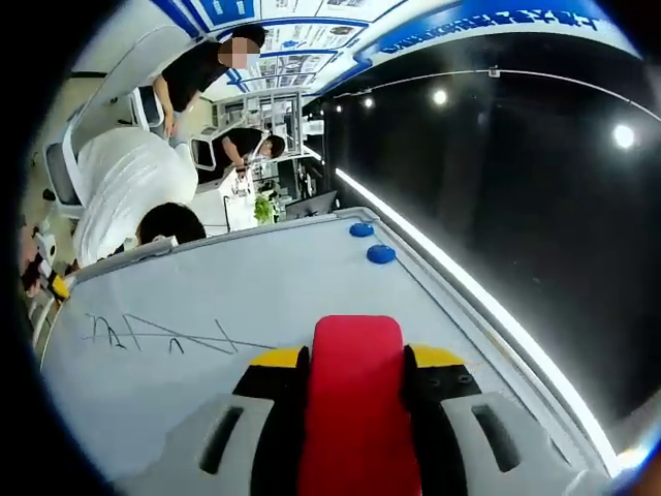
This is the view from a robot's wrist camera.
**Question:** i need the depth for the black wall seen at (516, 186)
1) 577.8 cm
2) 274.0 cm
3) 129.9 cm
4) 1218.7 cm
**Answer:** 3

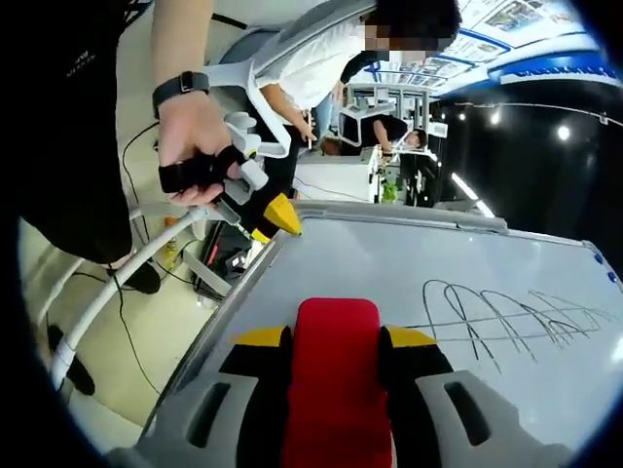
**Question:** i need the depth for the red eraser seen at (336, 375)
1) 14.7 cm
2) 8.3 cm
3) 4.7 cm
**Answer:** 2

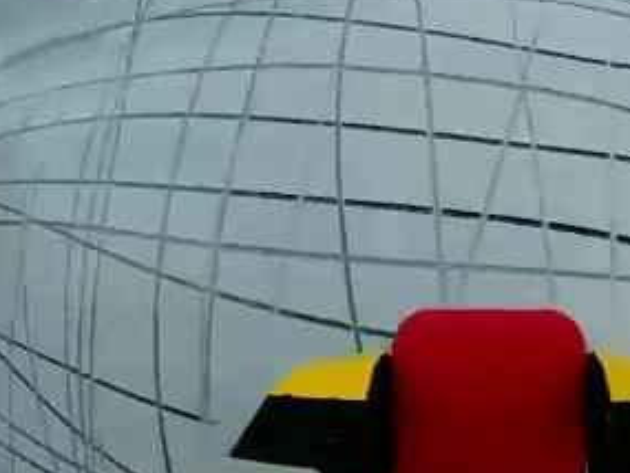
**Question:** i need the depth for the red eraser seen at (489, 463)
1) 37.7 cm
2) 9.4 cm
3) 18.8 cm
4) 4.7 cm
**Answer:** 2

